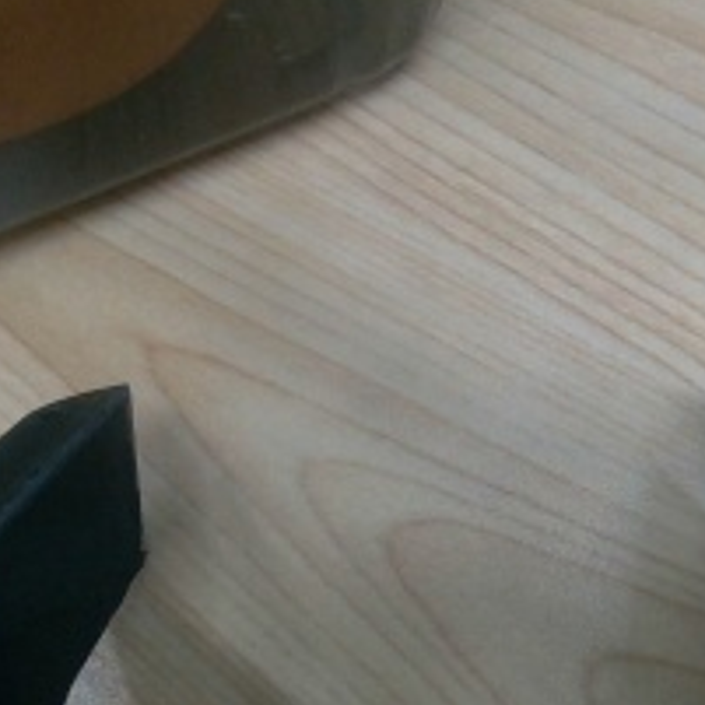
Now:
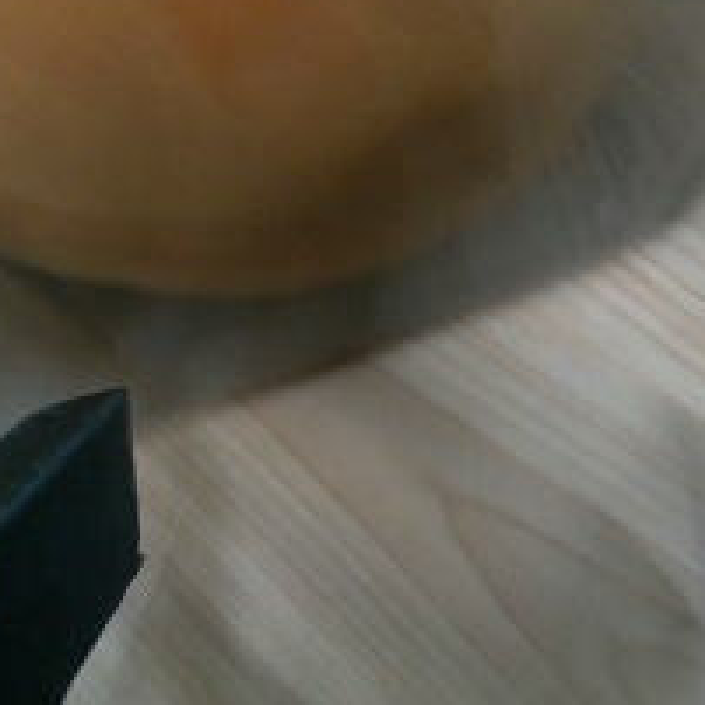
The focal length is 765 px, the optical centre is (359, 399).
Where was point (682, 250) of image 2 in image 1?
[401, 101]
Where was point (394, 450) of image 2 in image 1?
[100, 308]
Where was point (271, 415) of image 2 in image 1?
out of view
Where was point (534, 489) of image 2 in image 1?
[238, 330]
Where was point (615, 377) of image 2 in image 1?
[326, 221]
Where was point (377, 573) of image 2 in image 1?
hidden
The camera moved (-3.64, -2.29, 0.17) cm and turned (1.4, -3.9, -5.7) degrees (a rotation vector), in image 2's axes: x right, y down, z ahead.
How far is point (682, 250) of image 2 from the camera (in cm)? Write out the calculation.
Match in image 1: (401, 101)
Lens distortion: small
With the camera's turn undone = (401, 101) rotated by (-1.4, 3.9, 5.7) degrees = (481, 128)
Parallax in x = 481 − 682 = -201 px
Pixels from centre = 481 − 359 = 122 px
Depth = (focal length × move right − pixels from centre × move ahead) ÷ parallax = (765 × (-3.64) − 122 × 0.17) ÷ (-201) = (-2784.6 − 20.74) ÷ (-201) = -2805.34 ÷ (-201) = 14.0 cm
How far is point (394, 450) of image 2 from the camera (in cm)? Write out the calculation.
Match in image 1: (100, 308)
Lens distortion: small
With the camera's turn undone = (100, 308) rotated by (-1.4, 3.9, 5.7) degrees = (166, 306)
Parallax in x = 166 − 394 = -228 px
Pixels from centre = 166 − 359 = -193 px
Depth = (focal length × move right − pixels from centre × move ahead) ÷ parallax = (765 × (-3.64) − (-193) × 0.17) ÷ (-228) = (-2784.6 − (-32.81)) ÷ (-228) = -2751.79 ÷ (-228) = 12.1 cm
